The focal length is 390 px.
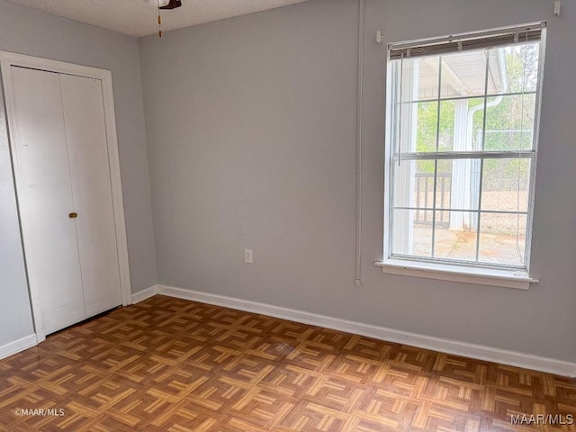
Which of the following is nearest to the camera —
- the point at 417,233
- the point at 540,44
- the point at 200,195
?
the point at 540,44

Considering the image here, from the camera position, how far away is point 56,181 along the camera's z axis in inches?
118

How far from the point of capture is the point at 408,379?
2363mm

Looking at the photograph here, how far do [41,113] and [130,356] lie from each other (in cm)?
186

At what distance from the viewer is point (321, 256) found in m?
3.02

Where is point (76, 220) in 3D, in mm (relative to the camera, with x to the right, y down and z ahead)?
(-1707, 40, 3164)

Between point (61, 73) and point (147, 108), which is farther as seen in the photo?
point (147, 108)

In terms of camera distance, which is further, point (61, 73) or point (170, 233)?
point (170, 233)

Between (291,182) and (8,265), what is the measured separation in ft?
6.82

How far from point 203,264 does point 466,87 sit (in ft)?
8.35

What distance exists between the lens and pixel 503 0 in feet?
7.36

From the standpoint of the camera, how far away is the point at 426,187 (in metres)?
2.71

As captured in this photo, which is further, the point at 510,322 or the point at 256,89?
the point at 256,89

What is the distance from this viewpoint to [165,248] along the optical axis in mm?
3809

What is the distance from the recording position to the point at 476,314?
255 cm

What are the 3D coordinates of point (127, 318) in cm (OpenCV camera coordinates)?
(-137, 87, 334)

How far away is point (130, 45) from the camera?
350 centimetres

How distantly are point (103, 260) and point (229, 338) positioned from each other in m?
1.36

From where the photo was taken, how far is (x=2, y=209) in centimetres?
267

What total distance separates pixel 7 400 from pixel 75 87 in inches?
87.5

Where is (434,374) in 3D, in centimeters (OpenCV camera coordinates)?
(89, 97, 240)

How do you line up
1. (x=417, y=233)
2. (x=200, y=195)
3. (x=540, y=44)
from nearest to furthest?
(x=540, y=44) → (x=417, y=233) → (x=200, y=195)

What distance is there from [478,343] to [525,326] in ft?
0.99
